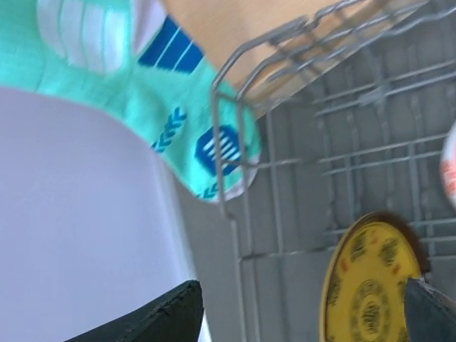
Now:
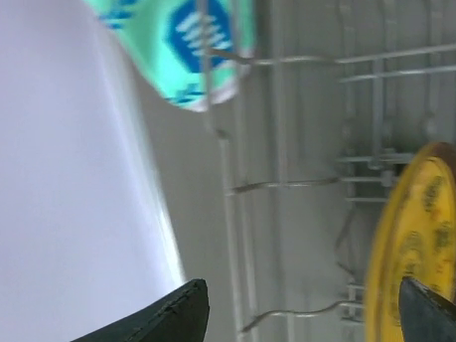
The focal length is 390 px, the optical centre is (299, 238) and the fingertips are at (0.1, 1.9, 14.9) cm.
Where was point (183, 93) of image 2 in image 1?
[207, 191]
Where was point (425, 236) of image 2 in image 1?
[391, 287]
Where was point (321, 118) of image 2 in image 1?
[310, 203]
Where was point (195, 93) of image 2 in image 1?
[215, 190]
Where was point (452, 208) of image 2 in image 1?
[412, 264]
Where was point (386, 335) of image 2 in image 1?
out of view
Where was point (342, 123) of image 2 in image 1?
[326, 206]
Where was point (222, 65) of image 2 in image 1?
[235, 170]
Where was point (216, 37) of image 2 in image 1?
[229, 151]
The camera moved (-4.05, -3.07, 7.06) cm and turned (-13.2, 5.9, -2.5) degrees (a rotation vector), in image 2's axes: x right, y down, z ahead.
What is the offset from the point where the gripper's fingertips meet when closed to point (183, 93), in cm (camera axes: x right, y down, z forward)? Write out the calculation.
In image 1: (207, 191)
Lens distortion: small
Corrected for the turn = (207, 191) rotated by (13.2, -5.9, 2.5) degrees = (161, 87)
Disparity in x = 161 - 183 = -22 px
Pixels from centre = 161 - 299 = -138 px
Depth = (focal length * move right - pixels from centre * move ahead) / disparity = (390 * (-4.05) - (-138) * 7.06) / (-22) = (-1579.5 - (-974.28)) / (-22) = -605.22 / (-22) = 27.5 cm
Right of the camera = (x - centre x) * depth / focal length = (183 - 299) * 27.5 / 390 = -8.2 cm
Down from the camera = (y - centre y) * depth / focal length = (93 - 238) * 27.5 / 390 = -10.2 cm
Offset = (right, down, depth) - fingertips = (-8.2, -10.2, 27.5) - (0.1, 1.9, 14.9) = (-8.3, -12.1, 12.6) cm
Between the fingers? no
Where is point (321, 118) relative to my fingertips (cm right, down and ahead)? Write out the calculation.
In image 1: (310, 203)
Lens distortion: small
Corrected for the turn = (310, 203) rotated by (13.2, -5.9, 2.5) degrees = (273, 108)
Disparity in x = 273 - 321 = -48 px
Pixels from centre = 273 - 299 = -26 px
Depth = (focal length * move right - pixels from centre * move ahead) / disparity = (390 * (-4.05) - (-26) * 7.06) / (-48) = (-1579.5 - (-183.56)) / (-48) = -1395.94 / (-48) = 29.1 cm
Right of the camera = (x - centre x) * depth / focal length = (321 - 299) * 29.1 / 390 = 1.6 cm
Down from the camera = (y - centre y) * depth / focal length = (118 - 238) * 29.1 / 390 = -9.0 cm
Offset = (right, down, depth) - fingertips = (1.6, -9.0, 29.1) - (0.1, 1.9, 14.9) = (1.5, -10.9, 14.2) cm
Between the fingers? no
